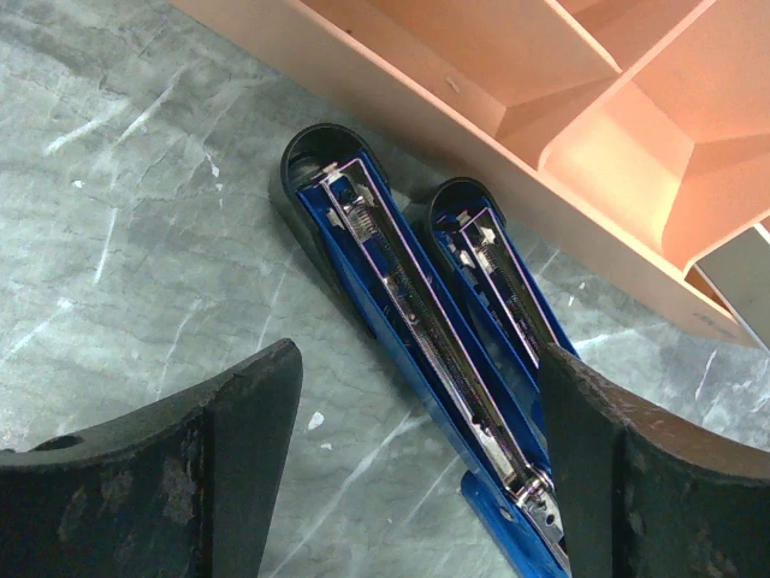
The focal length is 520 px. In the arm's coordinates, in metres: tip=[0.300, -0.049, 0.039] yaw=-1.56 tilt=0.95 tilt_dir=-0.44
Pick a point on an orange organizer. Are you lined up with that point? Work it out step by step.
Orange organizer: pixel (662, 123)
Where the gripper would land if lowered vertically: (394, 345)
Error right in the picture ≈ 0.107 m
Error up in the picture ≈ 0.080 m
Picture right, in the arm's axes = (cos(yaw), sin(yaw)) = (cos(-1.56), sin(-1.56)) = (0.011, -1.000)
Picture up, in the arm's axes = (-sin(yaw), cos(yaw)) = (1.000, 0.011)
Move = error right × picture right + error up × picture up = 0.107 × (0.011, -1.000) + 0.080 × (1.000, 0.011) = (0.081, -0.106) m
New position = tip + move = (0.300, -0.049) + (0.081, -0.106) = (0.381, -0.155) m
Distance to move = √(0.081² + (-0.106)²) = 0.133 m
Lined up (within 0.02 m)? 0.133 ≥ 0.02, so no
